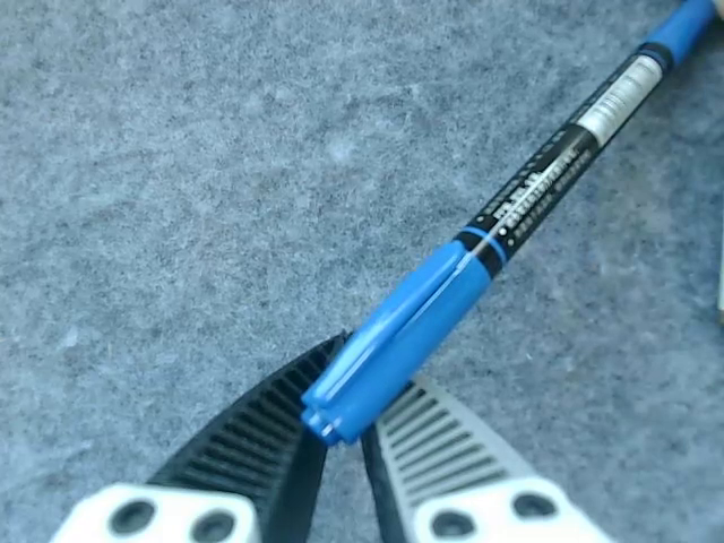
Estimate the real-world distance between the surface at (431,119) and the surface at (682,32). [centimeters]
Roughly 6.5 centimeters.
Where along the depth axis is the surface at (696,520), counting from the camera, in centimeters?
Roughly 13.1 centimeters.
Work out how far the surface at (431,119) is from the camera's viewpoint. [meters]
Roughly 0.151 meters.
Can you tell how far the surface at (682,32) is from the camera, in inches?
Roughly 4.9 inches.
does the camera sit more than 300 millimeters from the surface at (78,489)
No.
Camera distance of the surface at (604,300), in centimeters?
Roughly 13.9 centimeters.
